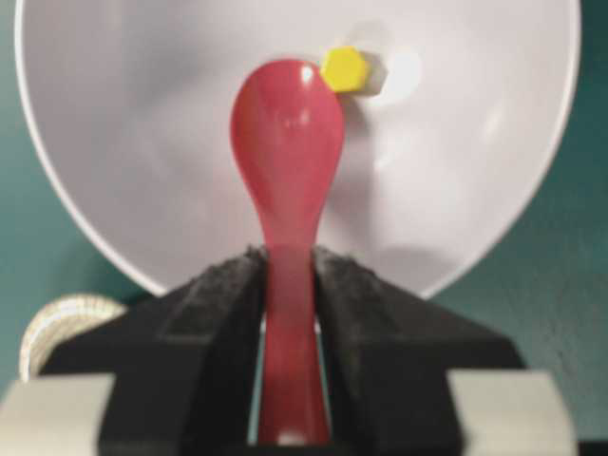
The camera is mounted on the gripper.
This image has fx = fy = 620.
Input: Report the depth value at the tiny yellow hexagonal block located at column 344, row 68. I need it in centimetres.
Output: around 21.3 centimetres
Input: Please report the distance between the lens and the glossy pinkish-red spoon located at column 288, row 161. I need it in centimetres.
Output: around 17.8 centimetres
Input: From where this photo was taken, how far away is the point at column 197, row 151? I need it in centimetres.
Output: around 23.3 centimetres
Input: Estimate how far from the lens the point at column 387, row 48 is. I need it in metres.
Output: around 0.222 metres
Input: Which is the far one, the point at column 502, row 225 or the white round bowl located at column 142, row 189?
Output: the white round bowl located at column 142, row 189
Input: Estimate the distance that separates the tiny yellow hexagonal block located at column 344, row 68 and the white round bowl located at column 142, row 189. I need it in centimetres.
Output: around 8.2 centimetres
